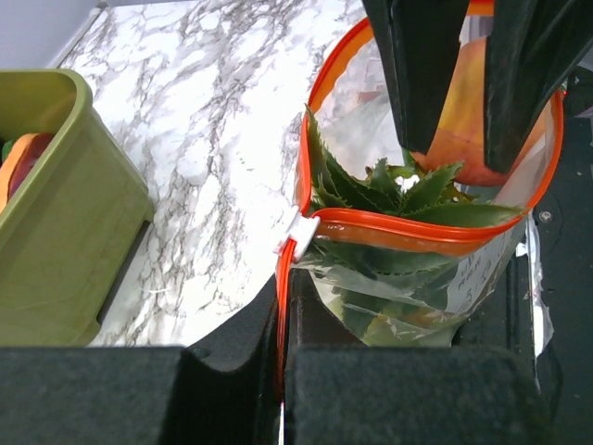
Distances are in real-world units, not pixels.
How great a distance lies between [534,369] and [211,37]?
0.662 metres

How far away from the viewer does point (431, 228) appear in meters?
0.118

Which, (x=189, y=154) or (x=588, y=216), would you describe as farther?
(x=189, y=154)

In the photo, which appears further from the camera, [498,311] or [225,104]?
[225,104]

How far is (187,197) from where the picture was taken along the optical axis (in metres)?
0.502

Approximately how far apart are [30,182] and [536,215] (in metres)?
0.448

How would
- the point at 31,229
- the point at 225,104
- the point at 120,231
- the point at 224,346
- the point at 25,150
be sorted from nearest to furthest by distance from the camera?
the point at 224,346, the point at 31,229, the point at 120,231, the point at 25,150, the point at 225,104

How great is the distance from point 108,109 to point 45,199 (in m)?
0.355

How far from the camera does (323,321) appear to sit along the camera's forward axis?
93 millimetres

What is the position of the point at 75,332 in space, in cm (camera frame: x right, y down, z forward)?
(-21.5, 10.7, 39.3)

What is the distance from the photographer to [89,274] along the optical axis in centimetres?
39.6

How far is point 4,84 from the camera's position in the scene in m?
0.441

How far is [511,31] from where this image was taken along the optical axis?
0.352 ft

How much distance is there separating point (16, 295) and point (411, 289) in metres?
0.321

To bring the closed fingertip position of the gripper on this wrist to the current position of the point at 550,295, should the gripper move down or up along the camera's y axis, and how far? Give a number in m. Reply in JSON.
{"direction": "down", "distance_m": 0.043}

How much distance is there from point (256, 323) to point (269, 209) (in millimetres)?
373

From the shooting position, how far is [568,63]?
121 mm

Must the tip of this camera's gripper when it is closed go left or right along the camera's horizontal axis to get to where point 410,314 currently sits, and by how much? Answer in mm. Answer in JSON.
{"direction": "right", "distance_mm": 49}

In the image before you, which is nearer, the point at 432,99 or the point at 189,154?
the point at 432,99

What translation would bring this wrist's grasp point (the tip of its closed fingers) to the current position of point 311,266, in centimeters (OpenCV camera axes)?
(0.8, -0.6, -1.5)

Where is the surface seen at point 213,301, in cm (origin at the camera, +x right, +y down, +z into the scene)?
(-8.5, 8.2, 41.6)

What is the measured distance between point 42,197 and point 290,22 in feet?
1.604

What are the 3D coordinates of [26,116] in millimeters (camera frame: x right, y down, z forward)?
(-318, -125, 480)

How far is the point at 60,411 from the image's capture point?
31 millimetres

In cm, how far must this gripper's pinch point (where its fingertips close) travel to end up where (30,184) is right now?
26.7

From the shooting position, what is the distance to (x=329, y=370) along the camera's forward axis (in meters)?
0.032

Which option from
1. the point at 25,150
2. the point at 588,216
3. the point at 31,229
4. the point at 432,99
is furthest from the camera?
the point at 25,150
